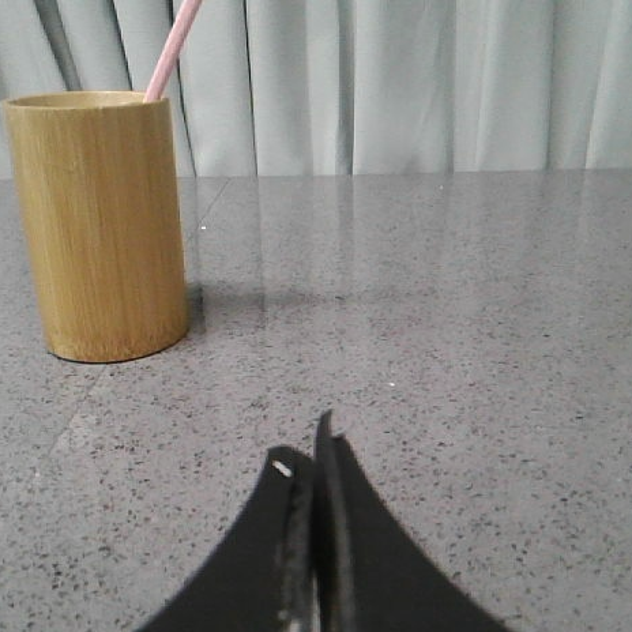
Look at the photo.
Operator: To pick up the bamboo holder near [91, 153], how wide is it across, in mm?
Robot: Side to side, the width of the bamboo holder near [91, 153] is about 76 mm.
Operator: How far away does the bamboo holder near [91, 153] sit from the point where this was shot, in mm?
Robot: The distance between the lens and the bamboo holder near [91, 153] is 314 mm.
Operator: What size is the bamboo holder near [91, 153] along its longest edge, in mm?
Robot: At its longest, the bamboo holder near [91, 153] measures roughly 151 mm.
